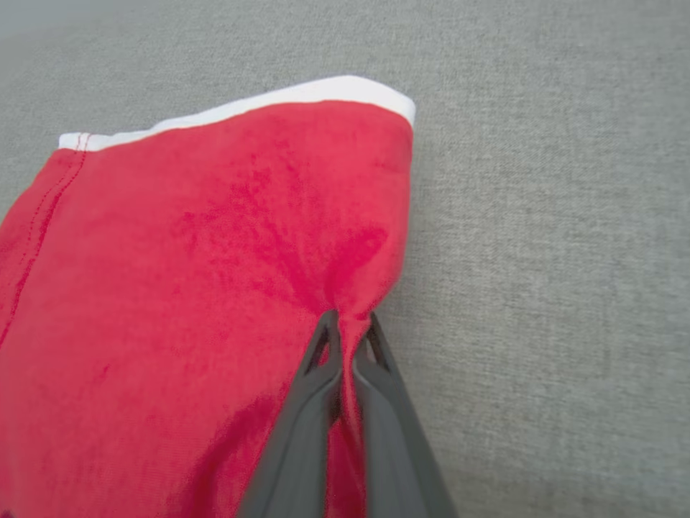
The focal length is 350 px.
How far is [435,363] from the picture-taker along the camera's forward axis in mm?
113

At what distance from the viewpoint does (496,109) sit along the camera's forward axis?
0.147 m

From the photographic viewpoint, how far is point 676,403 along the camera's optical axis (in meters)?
0.094

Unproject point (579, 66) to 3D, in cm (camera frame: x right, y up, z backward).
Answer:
(9.6, 7.9, -14.8)

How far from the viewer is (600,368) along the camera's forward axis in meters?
0.102

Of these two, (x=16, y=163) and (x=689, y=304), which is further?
(x=16, y=163)

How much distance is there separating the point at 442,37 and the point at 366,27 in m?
0.041

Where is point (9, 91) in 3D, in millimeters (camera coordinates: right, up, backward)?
(-255, 127, -264)

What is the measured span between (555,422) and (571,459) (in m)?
0.010

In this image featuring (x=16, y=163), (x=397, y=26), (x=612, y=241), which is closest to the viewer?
(x=612, y=241)

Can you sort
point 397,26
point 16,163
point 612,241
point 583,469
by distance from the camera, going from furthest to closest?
point 16,163
point 397,26
point 612,241
point 583,469

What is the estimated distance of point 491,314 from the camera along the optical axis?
0.115 meters

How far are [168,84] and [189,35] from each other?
4.6 cm

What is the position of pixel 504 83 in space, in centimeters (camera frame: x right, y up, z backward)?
(6.6, 7.3, -15.2)

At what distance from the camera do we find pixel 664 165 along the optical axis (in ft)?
0.400

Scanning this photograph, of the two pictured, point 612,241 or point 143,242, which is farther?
point 143,242

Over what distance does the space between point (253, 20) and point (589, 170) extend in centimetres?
20.3

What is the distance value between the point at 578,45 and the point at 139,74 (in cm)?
23.7

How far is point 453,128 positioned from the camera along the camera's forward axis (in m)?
0.148

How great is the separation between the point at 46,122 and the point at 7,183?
0.047m

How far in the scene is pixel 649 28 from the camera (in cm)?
15.0

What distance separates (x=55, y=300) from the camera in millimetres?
141
